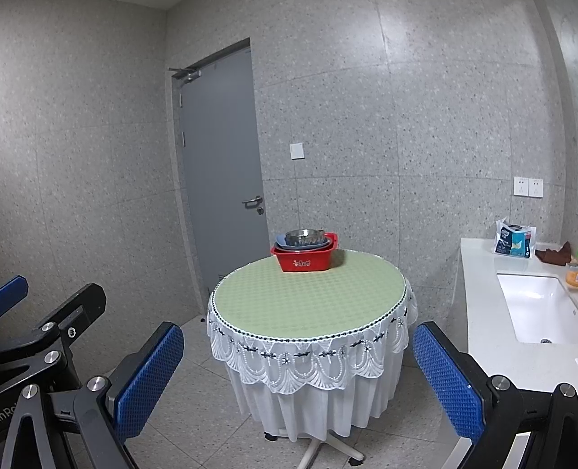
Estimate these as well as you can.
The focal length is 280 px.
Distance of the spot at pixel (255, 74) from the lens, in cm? 151.9
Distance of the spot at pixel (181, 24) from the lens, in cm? 167.7
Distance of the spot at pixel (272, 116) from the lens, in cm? 155.4
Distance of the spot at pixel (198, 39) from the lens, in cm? 164.7
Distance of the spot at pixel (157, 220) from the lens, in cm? 204.4
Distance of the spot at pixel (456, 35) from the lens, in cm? 86.2
